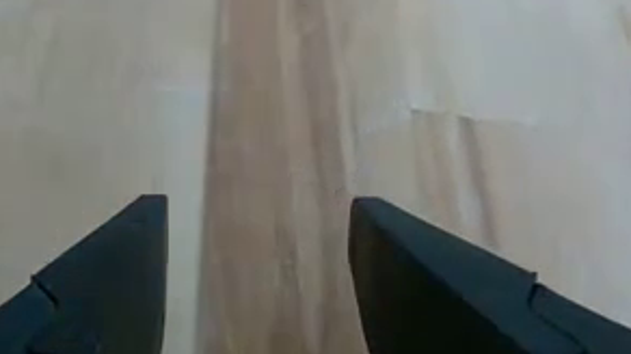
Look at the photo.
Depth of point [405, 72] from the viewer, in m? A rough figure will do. Approximately 0.16 metres.
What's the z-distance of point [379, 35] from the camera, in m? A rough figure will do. Approximately 0.17 metres.
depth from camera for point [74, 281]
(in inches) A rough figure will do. Approximately 3 inches.
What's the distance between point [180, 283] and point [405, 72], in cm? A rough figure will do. Approximately 7 centimetres.
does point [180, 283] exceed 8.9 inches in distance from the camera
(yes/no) No.
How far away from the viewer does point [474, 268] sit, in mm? Approximately 82 millimetres.
